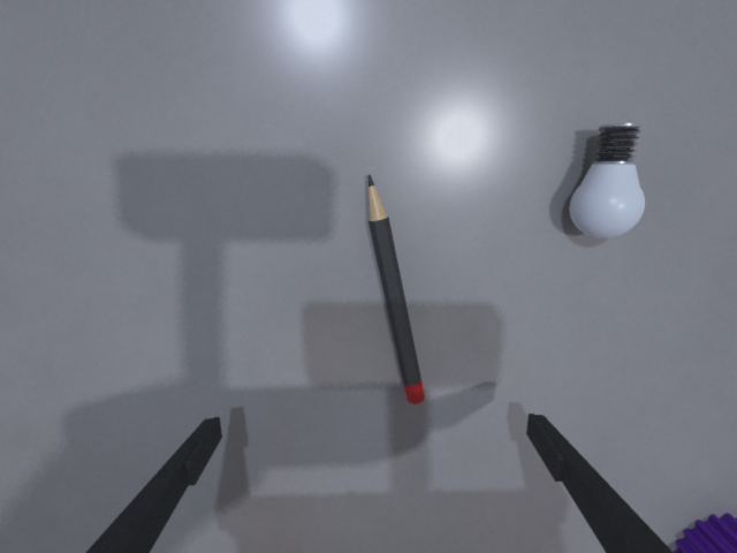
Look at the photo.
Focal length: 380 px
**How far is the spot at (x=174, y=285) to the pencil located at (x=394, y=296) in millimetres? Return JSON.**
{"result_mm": 82}

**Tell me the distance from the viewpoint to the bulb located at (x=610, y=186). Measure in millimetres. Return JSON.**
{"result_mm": 118}

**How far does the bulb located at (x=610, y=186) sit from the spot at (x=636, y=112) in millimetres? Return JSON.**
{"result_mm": 34}

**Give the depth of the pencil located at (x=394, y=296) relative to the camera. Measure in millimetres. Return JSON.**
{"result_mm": 137}

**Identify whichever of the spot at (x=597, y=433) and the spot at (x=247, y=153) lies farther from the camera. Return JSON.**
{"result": "spot at (x=597, y=433)"}

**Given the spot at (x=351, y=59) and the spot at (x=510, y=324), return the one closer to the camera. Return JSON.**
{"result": "spot at (x=351, y=59)"}

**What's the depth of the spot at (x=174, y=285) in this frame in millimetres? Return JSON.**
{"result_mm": 140}

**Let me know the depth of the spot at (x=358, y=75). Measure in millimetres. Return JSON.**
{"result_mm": 123}

